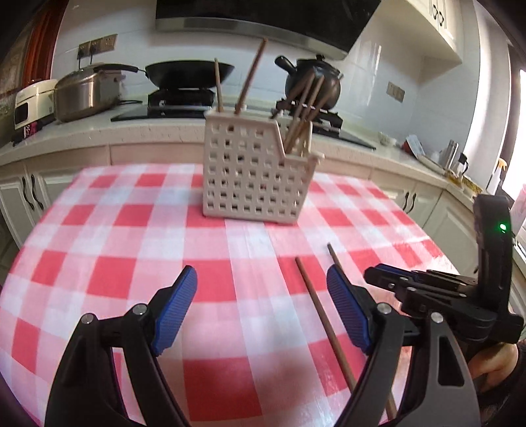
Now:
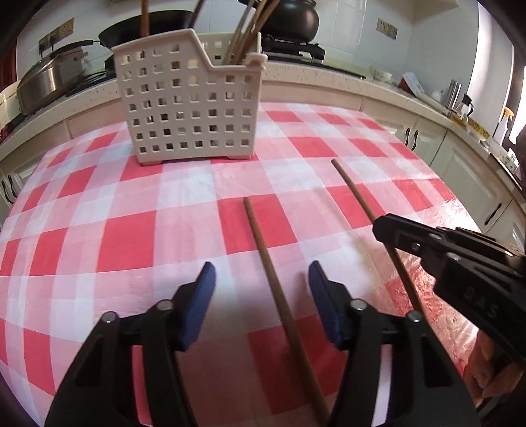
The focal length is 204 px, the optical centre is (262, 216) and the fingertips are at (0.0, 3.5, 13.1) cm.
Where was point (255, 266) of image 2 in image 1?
[308, 303]
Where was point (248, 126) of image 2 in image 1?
[297, 202]
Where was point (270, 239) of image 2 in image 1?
[316, 287]
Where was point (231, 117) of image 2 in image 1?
[288, 194]
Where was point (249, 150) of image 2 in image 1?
[294, 220]
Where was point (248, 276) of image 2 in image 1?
[305, 310]
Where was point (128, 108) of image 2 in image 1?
[208, 169]
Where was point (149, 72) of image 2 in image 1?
[234, 145]
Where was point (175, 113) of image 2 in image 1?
[247, 183]
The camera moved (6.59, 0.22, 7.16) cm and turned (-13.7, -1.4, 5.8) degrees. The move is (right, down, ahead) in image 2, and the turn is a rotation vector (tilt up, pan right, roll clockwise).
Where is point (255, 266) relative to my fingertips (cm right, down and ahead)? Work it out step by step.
Same point in image 1: (308, 303)
Lens distortion: too large to triangulate
Estimated depth ~ 14.1 cm
Right of the camera = (x - centre x) * depth / focal length = (255 - 262) * 14.1 / 204 = -0.5 cm
Down from the camera = (y - centre y) * depth / focal length = (266 - 216) * 14.1 / 204 = 3.5 cm
From the fingertips = (right, down, depth) - fingertips = (-0.5, 3.5, 14.1) - (0.0, 3.5, 13.1) = (-0.5, 0.0, 1.0) cm
Between the fingers? maybe
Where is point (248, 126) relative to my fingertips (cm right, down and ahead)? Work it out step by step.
Same point in image 1: (297, 202)
Lens distortion: small
With the camera's turn undone = (297, 202) rotated by (13.7, 1.4, -5.8) degrees = (300, 147)
Shift in x = 300 - 248 = 52 px
Pixels from centre = 300 - 262 = 38 px
Depth = (focal length * move right - pixels from centre * move ahead) / shift = (204 * 6.59 - 38 * 7.16) / 52 = (1344.36 - 272.08) / 52 = 1072.28 / 52 = 20.6 cm
Right of the camera ~ -1.6 cm
Down from the camera ~ -9.8 cm
From the fingertips = (right, down, depth) - fingertips = (-1.6, -9.8, 20.6) - (0.0, 3.5, 13.1) = (-1.6, -13.3, 7.5) cm
Between the fingers? no
